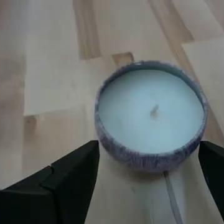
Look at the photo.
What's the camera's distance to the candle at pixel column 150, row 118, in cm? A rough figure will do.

10 centimetres

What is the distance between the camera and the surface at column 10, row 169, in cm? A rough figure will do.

13 centimetres

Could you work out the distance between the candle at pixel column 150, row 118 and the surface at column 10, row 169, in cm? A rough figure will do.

9 centimetres

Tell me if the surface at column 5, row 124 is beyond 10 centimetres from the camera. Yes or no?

yes

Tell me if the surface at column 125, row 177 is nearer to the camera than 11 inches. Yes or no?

yes

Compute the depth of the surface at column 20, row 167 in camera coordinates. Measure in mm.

132 millimetres

